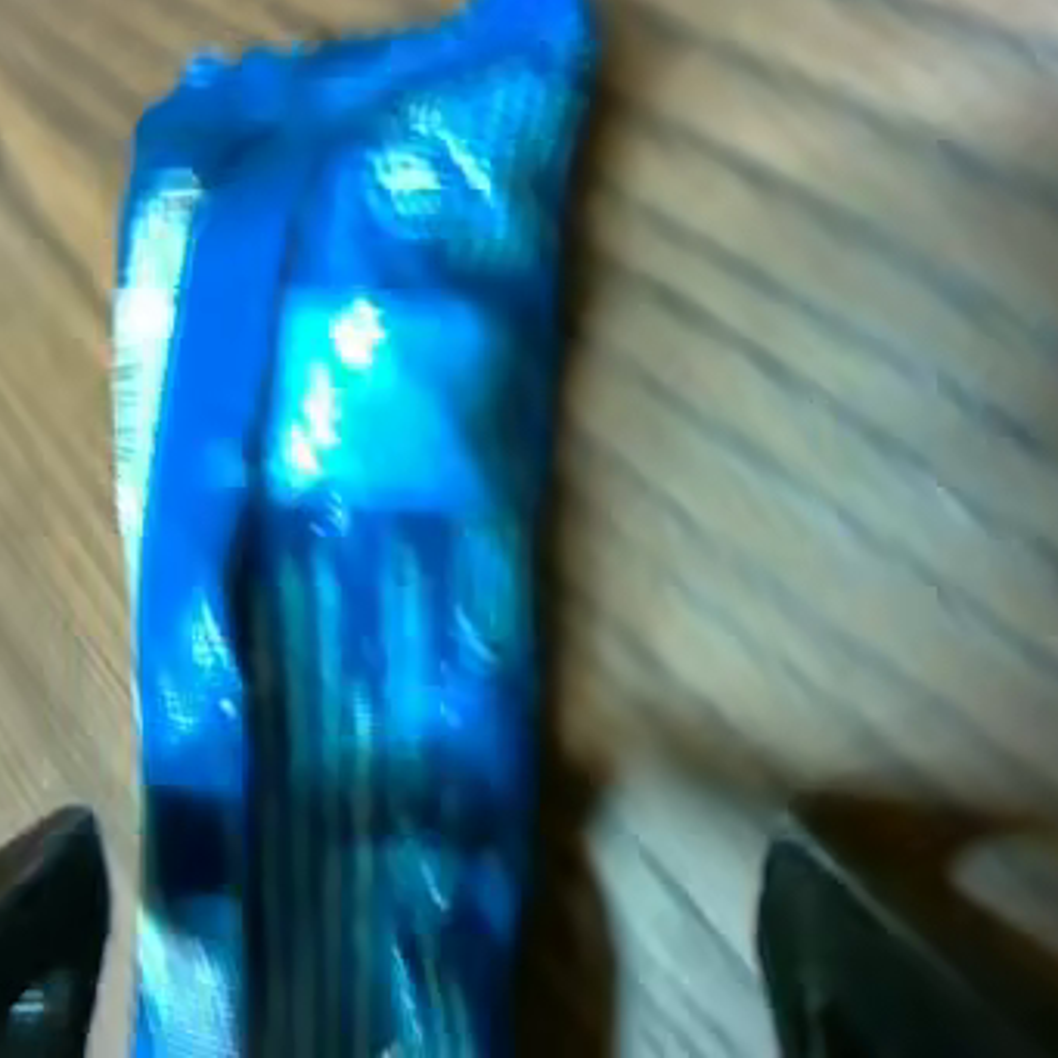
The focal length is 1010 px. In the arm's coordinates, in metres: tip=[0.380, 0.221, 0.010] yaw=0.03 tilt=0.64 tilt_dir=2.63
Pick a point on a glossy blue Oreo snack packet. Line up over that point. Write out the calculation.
Glossy blue Oreo snack packet: at (333, 333)
Spot straight below the gripper: (429, 864)
Error right in the picture ≈ -0.008 m
Error up in the picture ≈ 0.049 m
Picture right, in the arm's axes = (cos(yaw), sin(yaw)) = (cos(0.03), sin(0.03)) = (1.000, 0.030)
Picture up, in the arm's axes = (-sin(yaw), cos(yaw)) = (-0.030, 1.000)
Move = error right × picture right + error up × picture up = -0.008 × (1.000, 0.030) + 0.049 × (-0.030, 1.000) = (-0.009, 0.049) m
Target = tip + move = (0.380, 0.221) + (-0.009, 0.049) = (0.371, 0.270) m
Length of the move = √((-0.009)² + 0.049²) = 0.050 m
Lined up before moving (within 0.02 m)? 0.050 ≥ 0.02, so no
